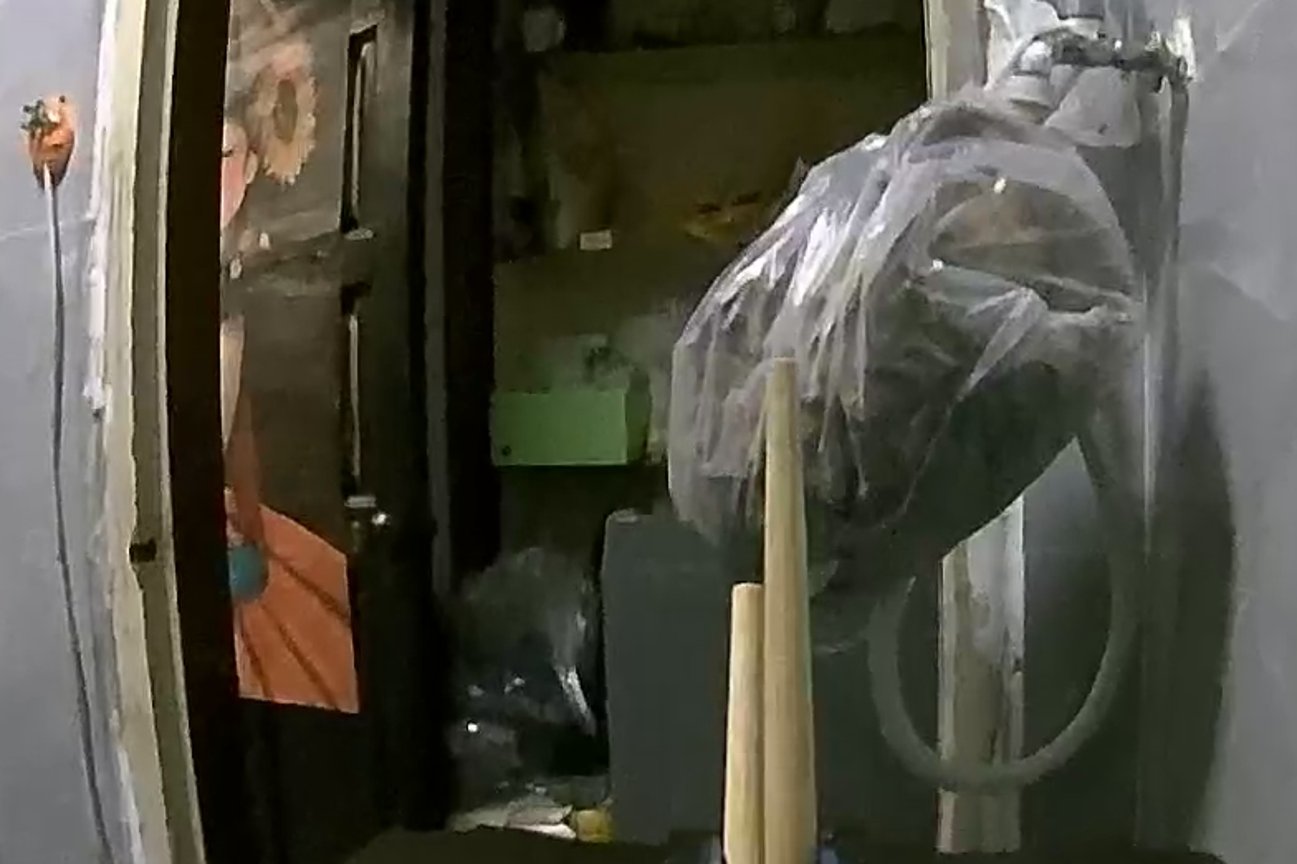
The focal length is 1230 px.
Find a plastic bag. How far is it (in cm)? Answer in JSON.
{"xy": [945, 285], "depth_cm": 57.7}
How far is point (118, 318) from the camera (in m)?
0.96
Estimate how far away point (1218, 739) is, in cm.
66.1
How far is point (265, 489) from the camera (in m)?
1.80
